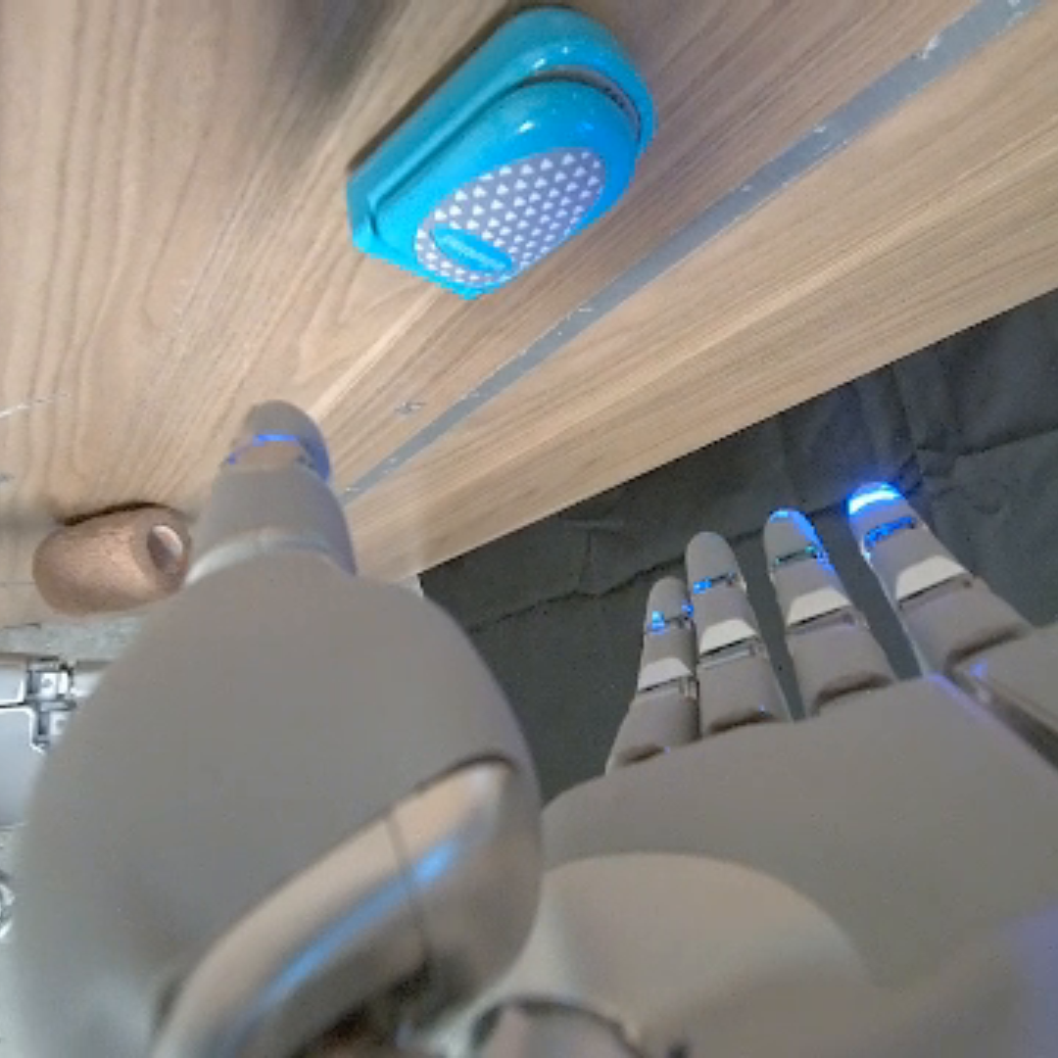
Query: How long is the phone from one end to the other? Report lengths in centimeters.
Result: 8.2 centimetres
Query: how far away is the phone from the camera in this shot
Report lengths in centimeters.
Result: 16.5 centimetres
